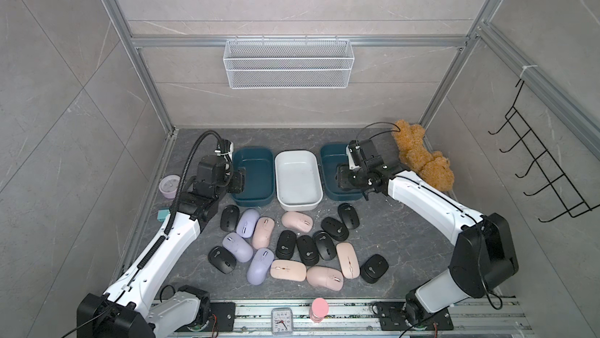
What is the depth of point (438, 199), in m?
0.521
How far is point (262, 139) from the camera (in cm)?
119.5
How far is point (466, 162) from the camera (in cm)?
100.6
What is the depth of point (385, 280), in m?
0.820
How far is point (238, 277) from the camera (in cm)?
82.3
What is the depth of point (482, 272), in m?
0.420
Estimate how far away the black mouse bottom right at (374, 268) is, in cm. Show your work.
Endpoints: (374, 253), (374, 283)
True size ≈ 9.1 cm
Size in pixels = 283 - 253 = 30 px
Focal length ≈ 260 px
Distance = focal length × true size / size in pixels = 260 × 9.1 / 30 = 78.9 cm
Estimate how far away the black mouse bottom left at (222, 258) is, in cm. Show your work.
Endpoints: (211, 247), (233, 270)
True size ≈ 10.0 cm
Size in pixels = √((233 - 211)² + (270 - 247)²) = 32 px
Distance = focal length × true size / size in pixels = 260 × 10.0 / 32 = 81.2 cm
